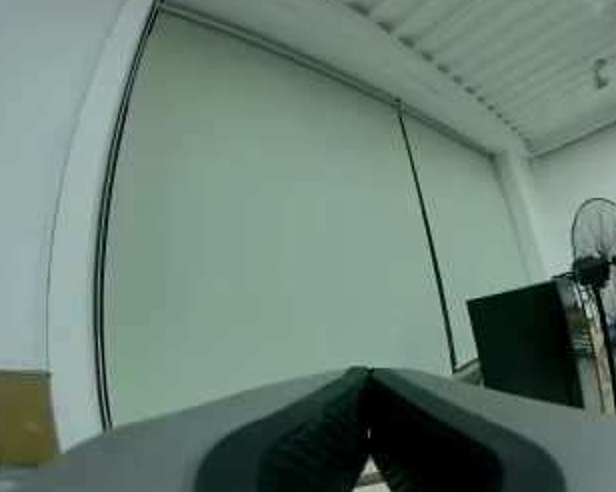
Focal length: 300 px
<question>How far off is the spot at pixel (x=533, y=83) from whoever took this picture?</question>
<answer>2.109 m</answer>
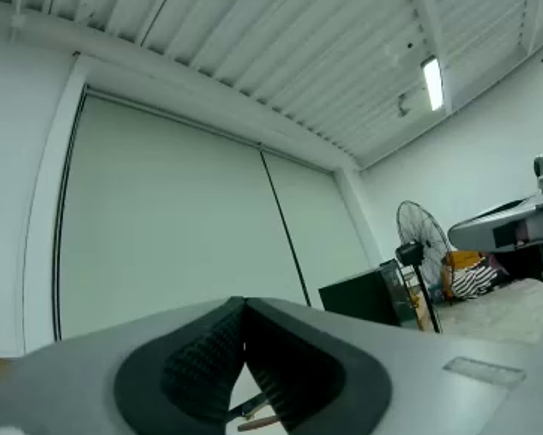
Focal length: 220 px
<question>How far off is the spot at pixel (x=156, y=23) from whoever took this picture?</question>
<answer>1.106 m</answer>
